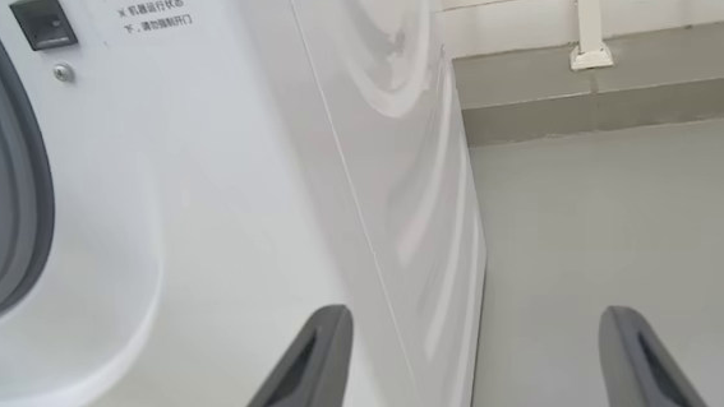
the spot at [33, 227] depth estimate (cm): 37.1
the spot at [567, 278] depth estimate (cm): 74.7
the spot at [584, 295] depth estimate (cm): 71.6
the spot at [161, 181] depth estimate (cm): 31.2
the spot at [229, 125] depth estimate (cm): 28.4
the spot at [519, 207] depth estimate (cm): 90.4
